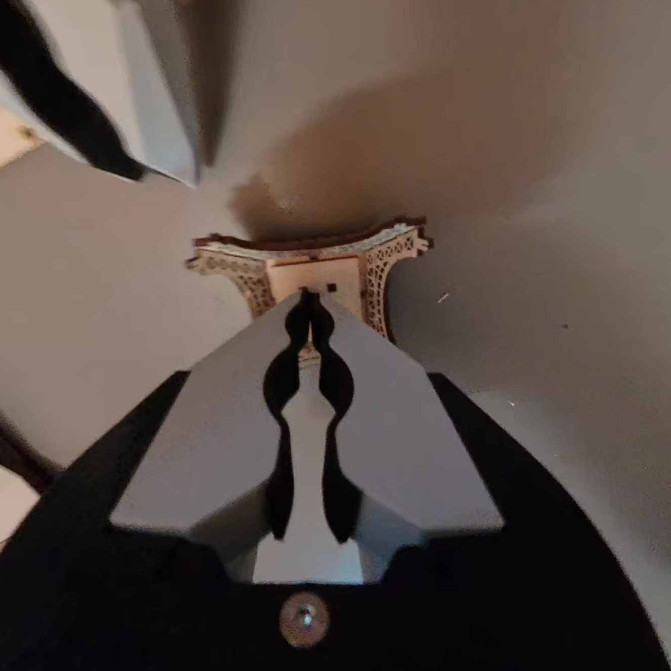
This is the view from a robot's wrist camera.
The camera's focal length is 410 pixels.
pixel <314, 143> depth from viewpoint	5.4 in.
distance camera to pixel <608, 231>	6.0 in.
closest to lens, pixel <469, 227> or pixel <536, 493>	Pixel <536, 493>.
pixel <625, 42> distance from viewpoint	4.9 in.
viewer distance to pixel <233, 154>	5.4 in.
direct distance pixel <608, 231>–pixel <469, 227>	1.9 in.
